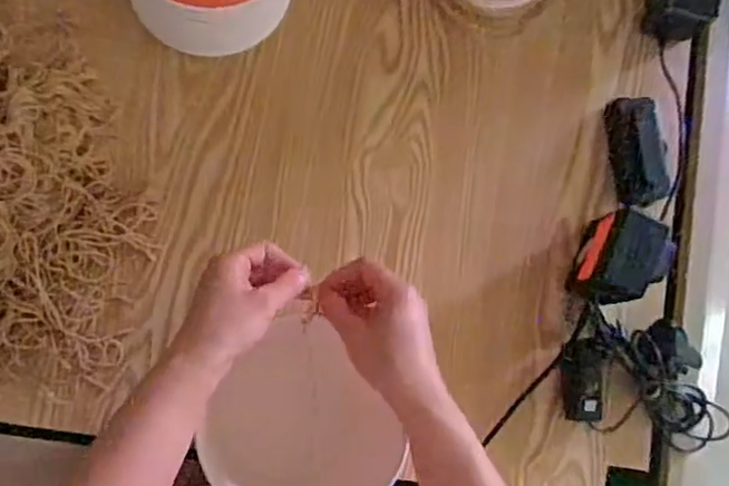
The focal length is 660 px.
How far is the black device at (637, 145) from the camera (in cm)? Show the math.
Edge pixels: (628, 97), (644, 207)
True size ~ 11.3 cm
Size in pixels = sqrt((644 - 628)**2 + (207 - 97)**2) = 111 px
Depth = focal length * true size / size in pixels = 660 * 11.3 / 111 = 67.2 cm
